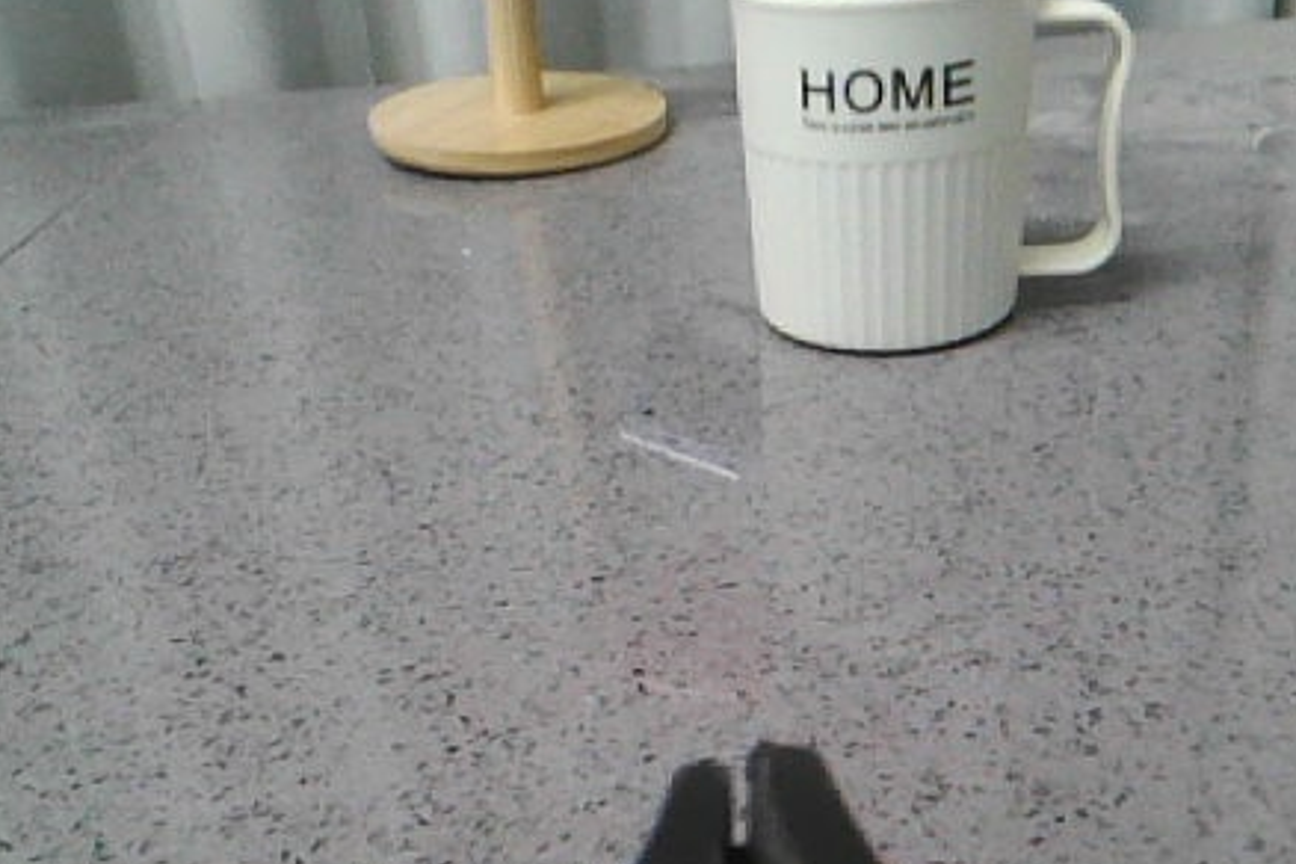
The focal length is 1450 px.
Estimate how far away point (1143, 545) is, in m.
0.310
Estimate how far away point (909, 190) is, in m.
0.381
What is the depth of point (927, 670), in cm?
27.5
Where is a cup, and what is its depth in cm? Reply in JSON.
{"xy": [886, 54], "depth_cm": 36.3}
